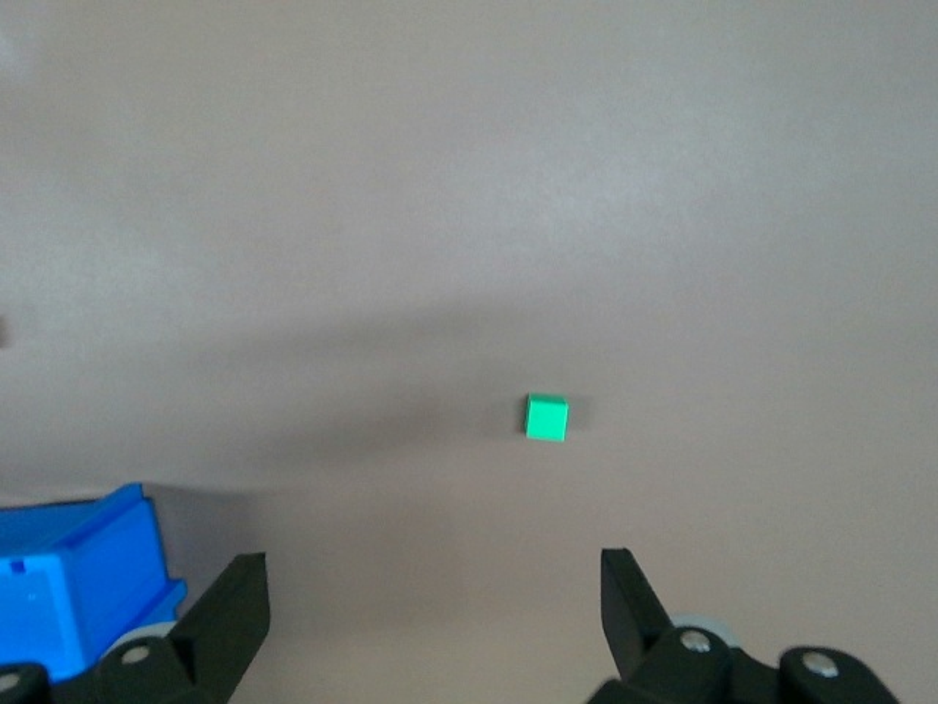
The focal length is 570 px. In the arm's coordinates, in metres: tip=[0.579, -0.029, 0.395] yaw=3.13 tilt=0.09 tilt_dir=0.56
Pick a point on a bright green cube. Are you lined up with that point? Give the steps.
Bright green cube: at (545, 409)
Going straight down, the gripper lands at: (488, 348)
Offset right in the image ≈ 0.055 m
Offset up in the image ≈ -0.056 m
Image right, in the arm's axes = (cos(yaw), sin(yaw)) = (cos(3.13), sin(3.13)) = (-1.000, 0.012)
Image up, in the arm's axes = (-sin(yaw), cos(yaw)) = (-0.012, -1.000)
Move = offset right × image right + offset up × image up = 0.055 × (-1.000, 0.012) + (-0.056) × (-0.012, -1.000) = (-0.054, 0.057) m
Target = tip + move = (0.579, -0.029) + (-0.054, 0.057) = (0.525, 0.028) m
Distance to move = √((-0.054)² + 0.057²) = 0.079 m
Lined up (within 0.02 m)? 0.079 ≥ 0.02, so no
